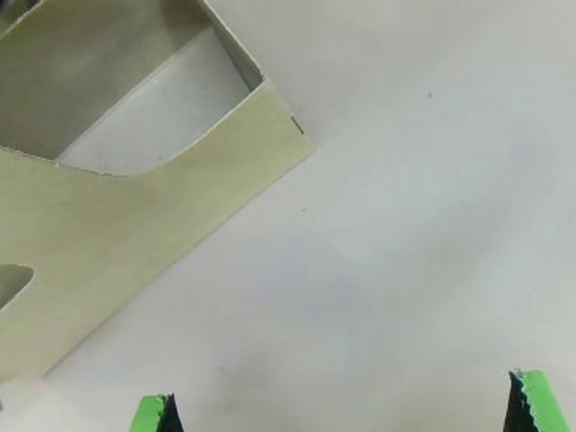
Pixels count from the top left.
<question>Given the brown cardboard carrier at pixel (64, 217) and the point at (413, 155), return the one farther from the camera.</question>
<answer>The point at (413, 155).</answer>
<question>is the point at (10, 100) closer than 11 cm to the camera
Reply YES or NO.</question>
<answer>NO.</answer>
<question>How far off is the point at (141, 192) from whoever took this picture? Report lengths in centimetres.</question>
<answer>About 18.8 cm.</answer>
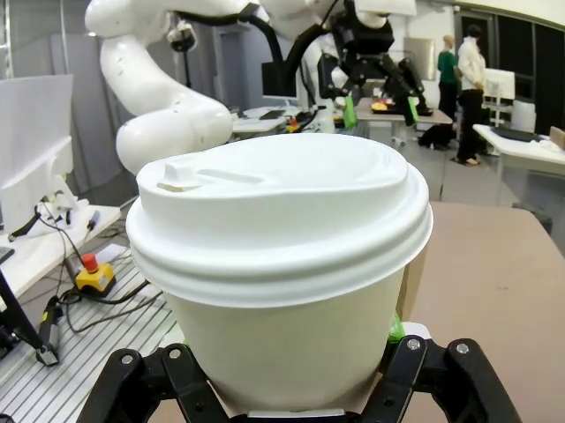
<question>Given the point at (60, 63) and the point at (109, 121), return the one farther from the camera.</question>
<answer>The point at (109, 121).</answer>
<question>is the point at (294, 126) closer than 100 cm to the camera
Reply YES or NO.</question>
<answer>NO.</answer>
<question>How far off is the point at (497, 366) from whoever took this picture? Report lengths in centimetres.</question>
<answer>About 29.4 cm.</answer>
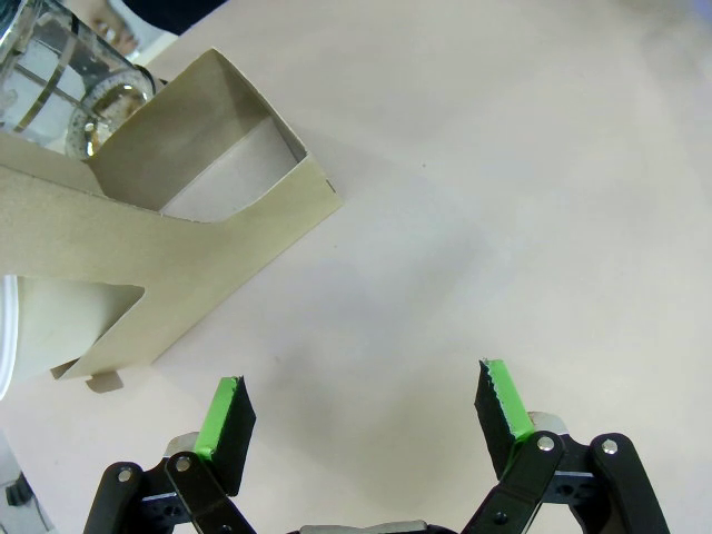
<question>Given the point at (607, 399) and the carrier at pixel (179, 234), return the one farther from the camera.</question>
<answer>The point at (607, 399).</answer>
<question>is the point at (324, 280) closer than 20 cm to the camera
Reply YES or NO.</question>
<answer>NO.</answer>
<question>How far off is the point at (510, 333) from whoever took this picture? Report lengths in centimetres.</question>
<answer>About 23.1 cm.</answer>
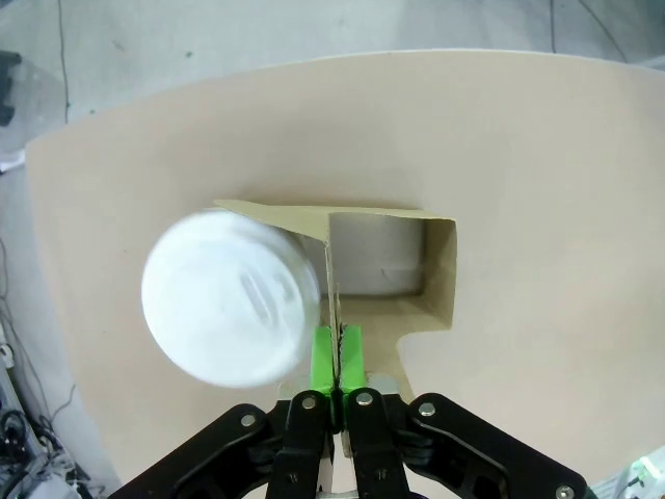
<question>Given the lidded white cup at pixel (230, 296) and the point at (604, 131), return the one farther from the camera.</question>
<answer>The point at (604, 131).</answer>
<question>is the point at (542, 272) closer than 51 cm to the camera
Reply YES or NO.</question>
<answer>YES.</answer>
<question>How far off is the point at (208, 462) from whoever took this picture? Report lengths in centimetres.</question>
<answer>About 8.9 cm.</answer>
